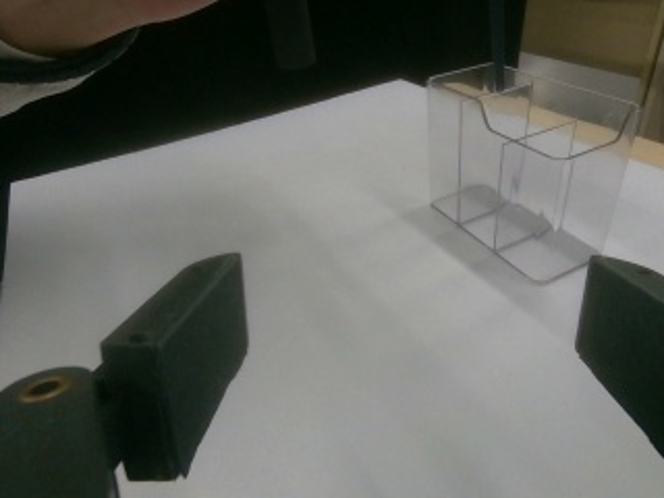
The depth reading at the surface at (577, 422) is 7.7 inches.
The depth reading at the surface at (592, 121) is 10.1 inches.
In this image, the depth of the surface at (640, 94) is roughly 56.9 inches.
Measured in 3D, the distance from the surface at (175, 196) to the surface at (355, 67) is 32.3 inches.
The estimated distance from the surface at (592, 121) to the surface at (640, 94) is 61.3 inches.
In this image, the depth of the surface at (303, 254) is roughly 13.0 inches.
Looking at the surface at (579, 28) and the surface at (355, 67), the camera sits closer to the surface at (355, 67).
